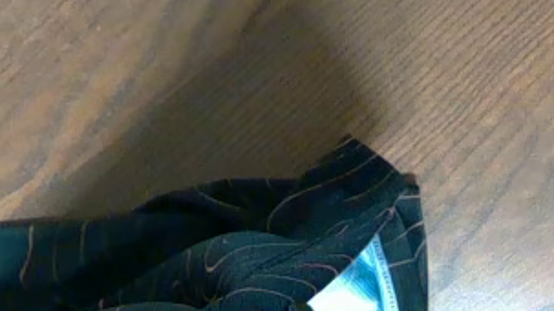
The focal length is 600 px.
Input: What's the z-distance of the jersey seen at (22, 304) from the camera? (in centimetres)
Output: 37.2 cm
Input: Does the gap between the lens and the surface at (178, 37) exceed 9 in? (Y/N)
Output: Y
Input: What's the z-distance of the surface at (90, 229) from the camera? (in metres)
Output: 0.360 m
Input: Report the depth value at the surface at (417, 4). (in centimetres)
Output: 32.5 cm
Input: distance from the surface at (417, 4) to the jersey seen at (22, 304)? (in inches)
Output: 11.8 in
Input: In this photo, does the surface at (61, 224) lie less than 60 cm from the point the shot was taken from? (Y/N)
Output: Y
